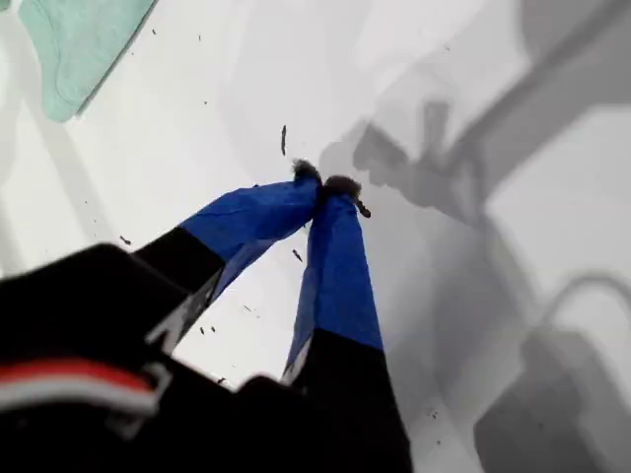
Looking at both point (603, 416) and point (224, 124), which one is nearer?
point (603, 416)

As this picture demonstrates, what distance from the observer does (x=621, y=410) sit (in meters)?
0.13

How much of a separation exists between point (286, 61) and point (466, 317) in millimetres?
106

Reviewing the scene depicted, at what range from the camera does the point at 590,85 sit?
0.12 meters

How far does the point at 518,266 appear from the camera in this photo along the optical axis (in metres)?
0.14

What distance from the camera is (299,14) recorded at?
161 millimetres

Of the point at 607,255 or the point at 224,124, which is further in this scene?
the point at 224,124

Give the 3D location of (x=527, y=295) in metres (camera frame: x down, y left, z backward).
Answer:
(0.017, -0.062, -0.140)

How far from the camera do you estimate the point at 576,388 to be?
139mm

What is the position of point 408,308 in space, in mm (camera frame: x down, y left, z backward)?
(25, -33, -166)

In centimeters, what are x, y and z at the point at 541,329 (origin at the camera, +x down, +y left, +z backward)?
(2.7, -6.6, -14.0)

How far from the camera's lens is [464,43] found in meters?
0.13

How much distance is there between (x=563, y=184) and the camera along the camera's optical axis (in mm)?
127

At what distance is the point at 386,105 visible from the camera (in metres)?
0.15

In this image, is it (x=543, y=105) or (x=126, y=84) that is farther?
(x=126, y=84)

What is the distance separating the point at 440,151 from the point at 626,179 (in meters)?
0.05

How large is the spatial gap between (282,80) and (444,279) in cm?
8.9

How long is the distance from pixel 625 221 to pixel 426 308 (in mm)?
63

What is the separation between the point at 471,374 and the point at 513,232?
1.99 inches

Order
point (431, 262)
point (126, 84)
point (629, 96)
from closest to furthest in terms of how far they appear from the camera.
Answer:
point (629, 96)
point (431, 262)
point (126, 84)

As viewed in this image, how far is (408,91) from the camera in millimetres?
145

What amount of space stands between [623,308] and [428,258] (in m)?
0.05

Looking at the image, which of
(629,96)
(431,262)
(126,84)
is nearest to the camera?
(629,96)
